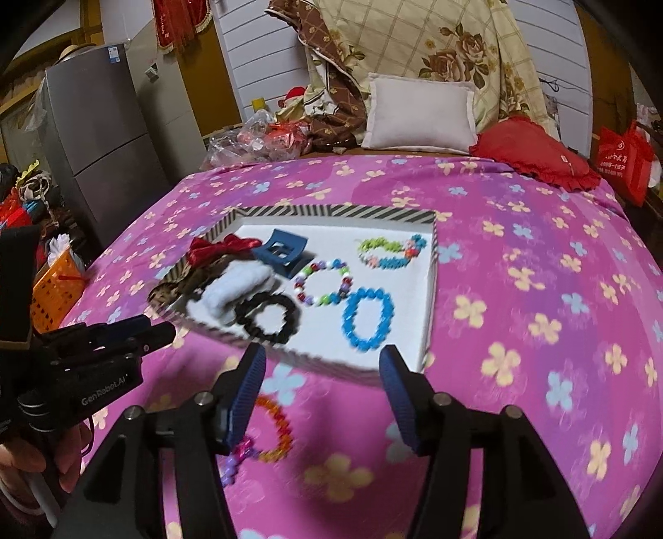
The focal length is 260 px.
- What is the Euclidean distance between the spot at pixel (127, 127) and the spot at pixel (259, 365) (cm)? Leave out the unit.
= 160.2
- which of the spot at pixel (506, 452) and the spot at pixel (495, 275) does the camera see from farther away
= spot at pixel (495, 275)
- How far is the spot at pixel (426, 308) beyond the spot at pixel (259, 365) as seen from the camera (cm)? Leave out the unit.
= 12.3
